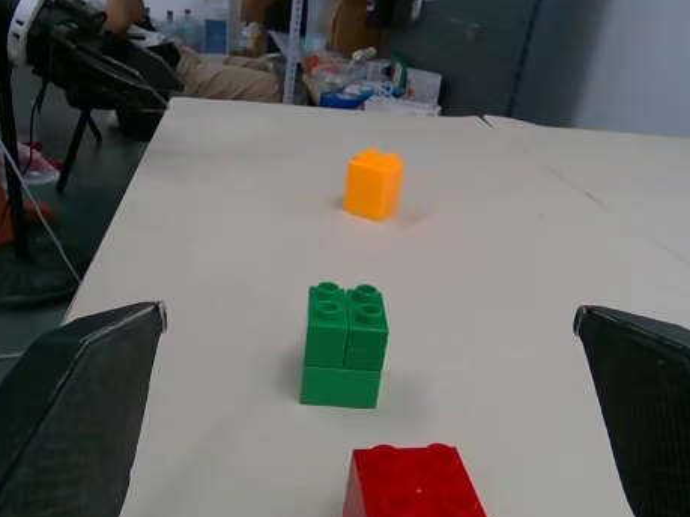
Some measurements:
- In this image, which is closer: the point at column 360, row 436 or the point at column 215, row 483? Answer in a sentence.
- The point at column 215, row 483 is closest.
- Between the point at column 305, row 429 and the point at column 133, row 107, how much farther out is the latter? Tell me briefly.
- Around 22.1 cm, I think.
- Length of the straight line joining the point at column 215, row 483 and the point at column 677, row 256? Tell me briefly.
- About 37.7 cm apart.
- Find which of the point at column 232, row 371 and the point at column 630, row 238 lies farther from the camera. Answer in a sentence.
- That's the point at column 630, row 238.
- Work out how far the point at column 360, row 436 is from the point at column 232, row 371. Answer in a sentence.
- I get 6.3 cm.
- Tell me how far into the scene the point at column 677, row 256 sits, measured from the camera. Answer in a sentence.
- The point at column 677, row 256 sits about 43.2 cm away.
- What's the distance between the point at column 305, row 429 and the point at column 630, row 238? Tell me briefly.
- Just about 33.4 cm.
